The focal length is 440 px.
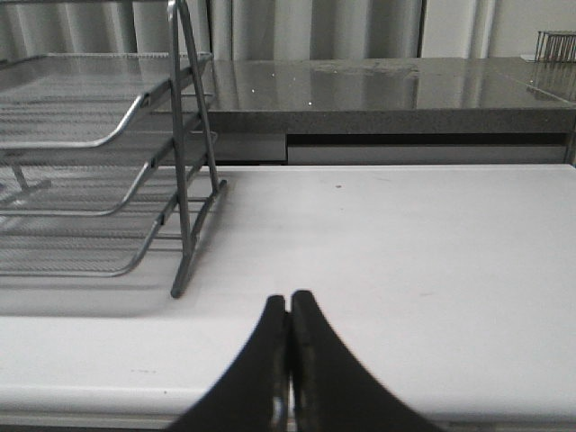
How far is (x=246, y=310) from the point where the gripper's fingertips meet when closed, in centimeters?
31.2

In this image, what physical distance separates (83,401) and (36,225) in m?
0.306

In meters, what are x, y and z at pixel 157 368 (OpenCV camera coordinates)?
(-0.102, 0.131, 0.358)

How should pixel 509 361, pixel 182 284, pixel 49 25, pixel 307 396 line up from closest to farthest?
1. pixel 307 396
2. pixel 509 361
3. pixel 182 284
4. pixel 49 25

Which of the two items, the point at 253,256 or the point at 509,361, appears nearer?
the point at 509,361

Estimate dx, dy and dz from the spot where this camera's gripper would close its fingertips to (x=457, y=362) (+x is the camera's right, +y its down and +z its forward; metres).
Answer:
(0.134, 0.093, 0.239)

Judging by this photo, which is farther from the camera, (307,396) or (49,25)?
(49,25)

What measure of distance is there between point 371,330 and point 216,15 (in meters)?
1.042

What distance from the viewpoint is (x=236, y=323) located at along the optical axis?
40.3 cm

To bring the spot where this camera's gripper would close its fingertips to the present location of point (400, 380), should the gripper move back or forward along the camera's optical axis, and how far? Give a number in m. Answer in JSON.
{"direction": "forward", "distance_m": 0.225}

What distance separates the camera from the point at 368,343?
0.377 m

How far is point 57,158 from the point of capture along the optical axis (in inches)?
15.49

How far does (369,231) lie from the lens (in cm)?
54.7

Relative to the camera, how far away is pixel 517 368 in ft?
1.144

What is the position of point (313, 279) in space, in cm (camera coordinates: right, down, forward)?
(3.0, 7.7, 46.1)

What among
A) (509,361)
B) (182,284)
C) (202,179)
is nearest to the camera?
(509,361)

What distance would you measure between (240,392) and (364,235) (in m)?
0.481

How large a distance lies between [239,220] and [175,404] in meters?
0.280

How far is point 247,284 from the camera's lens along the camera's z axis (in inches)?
17.89

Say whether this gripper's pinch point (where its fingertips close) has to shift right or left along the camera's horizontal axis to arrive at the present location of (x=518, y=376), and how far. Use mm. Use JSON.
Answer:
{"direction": "right", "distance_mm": 175}

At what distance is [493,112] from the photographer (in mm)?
692

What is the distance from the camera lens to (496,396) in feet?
1.073

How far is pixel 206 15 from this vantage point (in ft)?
3.922

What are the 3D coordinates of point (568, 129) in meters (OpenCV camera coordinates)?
(0.444, -0.120, 0.701)

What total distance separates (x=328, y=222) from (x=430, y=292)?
0.171m

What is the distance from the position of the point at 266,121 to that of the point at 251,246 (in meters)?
0.269

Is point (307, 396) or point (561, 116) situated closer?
point (307, 396)
